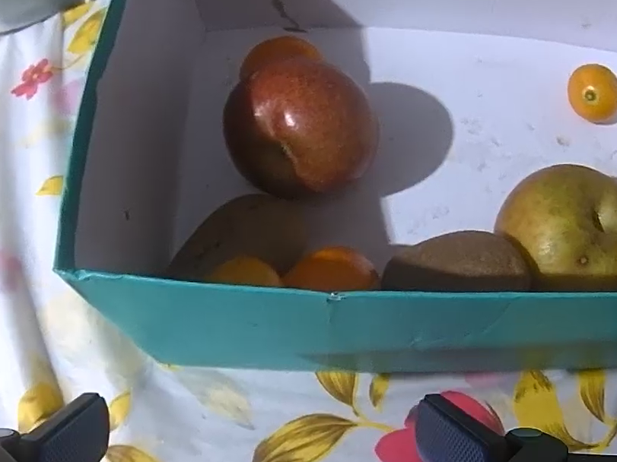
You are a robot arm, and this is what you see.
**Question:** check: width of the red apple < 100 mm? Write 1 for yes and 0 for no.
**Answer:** 1

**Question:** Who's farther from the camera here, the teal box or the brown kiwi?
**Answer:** brown kiwi

